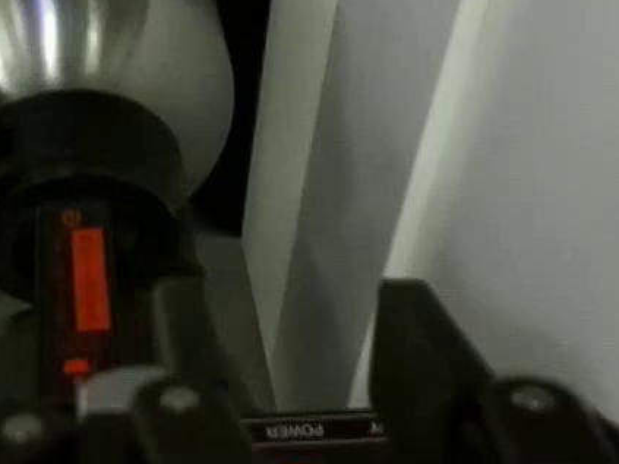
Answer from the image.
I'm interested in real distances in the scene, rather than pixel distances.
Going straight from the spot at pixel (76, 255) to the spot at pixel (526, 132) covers 0.19m.
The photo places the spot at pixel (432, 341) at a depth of 0.15m.
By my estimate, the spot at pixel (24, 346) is 0.34m from the camera.
